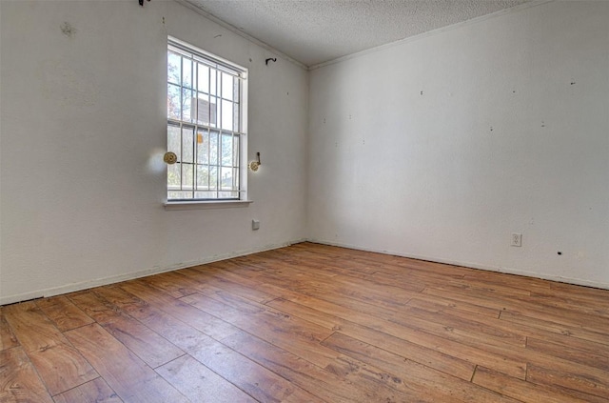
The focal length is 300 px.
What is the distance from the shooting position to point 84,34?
2.23 metres

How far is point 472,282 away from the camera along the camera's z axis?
2.63 meters

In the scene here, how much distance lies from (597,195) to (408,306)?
6.47 feet

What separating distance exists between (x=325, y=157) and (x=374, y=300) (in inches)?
97.4

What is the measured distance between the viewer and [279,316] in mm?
1869

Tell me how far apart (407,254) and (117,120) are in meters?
3.22

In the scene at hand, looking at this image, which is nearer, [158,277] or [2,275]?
[2,275]

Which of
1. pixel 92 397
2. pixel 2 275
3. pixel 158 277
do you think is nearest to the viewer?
pixel 92 397

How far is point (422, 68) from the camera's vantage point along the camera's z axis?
11.1 feet

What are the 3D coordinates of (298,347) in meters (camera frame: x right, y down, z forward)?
(-0.03, 0.73, 1.51)

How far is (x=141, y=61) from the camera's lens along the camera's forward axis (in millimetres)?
2545

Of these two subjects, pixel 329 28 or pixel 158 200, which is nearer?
pixel 158 200

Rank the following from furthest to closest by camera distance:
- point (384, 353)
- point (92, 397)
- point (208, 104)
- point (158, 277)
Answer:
1. point (208, 104)
2. point (158, 277)
3. point (384, 353)
4. point (92, 397)

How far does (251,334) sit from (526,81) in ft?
10.6

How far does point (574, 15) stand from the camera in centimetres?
260

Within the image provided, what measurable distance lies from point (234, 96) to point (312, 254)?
207 cm

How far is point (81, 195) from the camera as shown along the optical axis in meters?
2.25

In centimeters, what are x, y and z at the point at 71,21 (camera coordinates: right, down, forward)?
(-168, -130, 217)

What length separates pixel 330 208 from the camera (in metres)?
4.22

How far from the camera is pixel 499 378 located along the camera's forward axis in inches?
50.3

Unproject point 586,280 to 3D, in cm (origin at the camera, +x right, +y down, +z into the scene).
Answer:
(244, 68, 259)

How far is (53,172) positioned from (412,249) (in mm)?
3427

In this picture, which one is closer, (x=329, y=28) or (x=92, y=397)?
(x=92, y=397)
